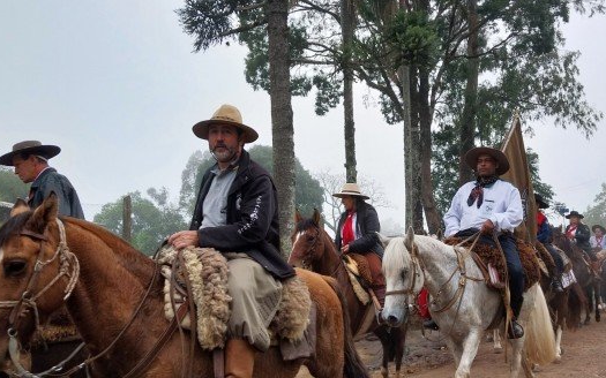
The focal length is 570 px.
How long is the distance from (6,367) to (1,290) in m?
0.34

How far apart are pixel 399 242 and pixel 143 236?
44.3m

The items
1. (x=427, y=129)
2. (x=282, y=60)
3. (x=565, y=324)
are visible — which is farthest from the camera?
(x=427, y=129)

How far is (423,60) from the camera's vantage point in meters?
10.4

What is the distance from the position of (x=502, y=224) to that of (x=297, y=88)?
45.4 ft

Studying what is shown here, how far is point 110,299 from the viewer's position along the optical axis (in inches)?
121

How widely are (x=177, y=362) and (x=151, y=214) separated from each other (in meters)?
59.2

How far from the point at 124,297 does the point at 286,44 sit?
7540mm

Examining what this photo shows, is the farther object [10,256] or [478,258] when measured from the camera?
[478,258]

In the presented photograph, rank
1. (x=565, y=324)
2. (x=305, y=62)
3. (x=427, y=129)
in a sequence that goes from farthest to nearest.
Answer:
(x=427, y=129) > (x=305, y=62) > (x=565, y=324)

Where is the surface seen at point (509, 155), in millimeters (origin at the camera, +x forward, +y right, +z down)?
(8681, 3229, -534)

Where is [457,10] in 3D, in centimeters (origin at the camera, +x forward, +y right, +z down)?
(1860, 511, -588)

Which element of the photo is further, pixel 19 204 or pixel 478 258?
pixel 478 258

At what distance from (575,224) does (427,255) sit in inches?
442

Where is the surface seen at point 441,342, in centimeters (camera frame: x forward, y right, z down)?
(1152, 287, 319)

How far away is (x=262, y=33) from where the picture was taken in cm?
1846

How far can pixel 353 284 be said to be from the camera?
7336 mm

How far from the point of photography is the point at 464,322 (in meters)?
5.93

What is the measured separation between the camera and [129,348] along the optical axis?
305 centimetres

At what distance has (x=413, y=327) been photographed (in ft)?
43.3

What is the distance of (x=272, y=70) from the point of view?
990cm

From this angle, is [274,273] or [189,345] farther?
[274,273]

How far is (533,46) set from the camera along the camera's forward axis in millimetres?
17387
